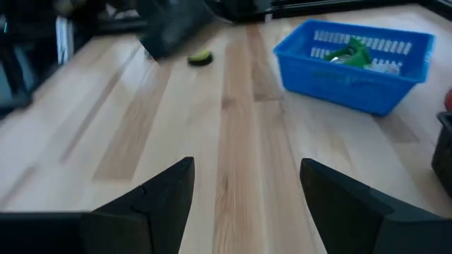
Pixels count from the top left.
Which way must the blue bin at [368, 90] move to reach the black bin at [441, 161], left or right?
right
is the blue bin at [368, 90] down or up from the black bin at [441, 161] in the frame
up
